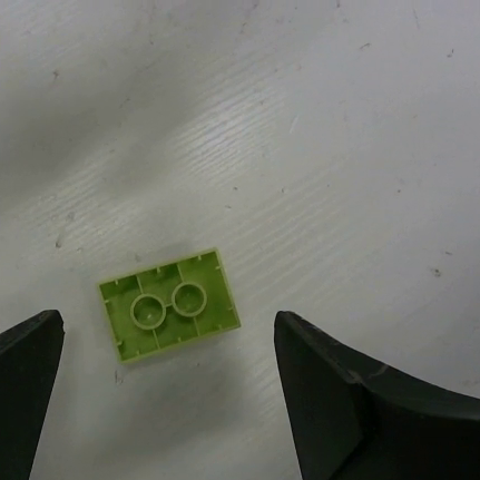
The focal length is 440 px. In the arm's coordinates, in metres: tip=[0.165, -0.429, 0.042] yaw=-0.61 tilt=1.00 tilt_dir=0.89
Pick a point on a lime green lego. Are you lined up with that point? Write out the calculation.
Lime green lego: pixel (177, 303)
Spot straight below the gripper: (169, 321)
Offset right in the picture ≈ 0.003 m
Offset up in the picture ≈ 0.007 m
Picture right, in the arm's axes = (cos(yaw), sin(yaw)) = (cos(-0.61), sin(-0.61)) = (0.820, -0.573)
Picture up, in the arm's axes = (-sin(yaw), cos(yaw)) = (0.573, 0.820)
Move = offset right × picture right + offset up × picture up = 0.003 × (0.820, -0.573) + 0.007 × (0.573, 0.820) = (0.006, 0.004) m
Target = tip + move = (0.165, -0.429) + (0.006, 0.004) = (0.171, -0.425) m
Distance to move = √(0.006² + 0.004²) = 0.007 m
Lined up (within 0.02 m)? 0.007 < 0.02, so yes
